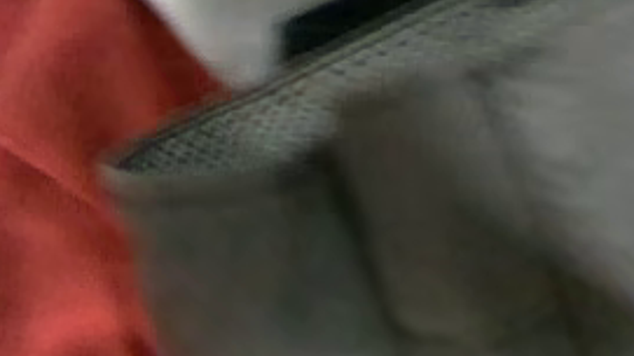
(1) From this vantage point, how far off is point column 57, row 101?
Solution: 12.0 cm
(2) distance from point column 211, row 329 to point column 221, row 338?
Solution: 0.2 cm
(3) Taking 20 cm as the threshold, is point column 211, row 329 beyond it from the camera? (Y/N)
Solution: N
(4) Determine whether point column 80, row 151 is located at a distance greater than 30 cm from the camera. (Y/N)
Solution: N
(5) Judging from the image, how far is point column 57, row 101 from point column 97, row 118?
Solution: 0.6 cm
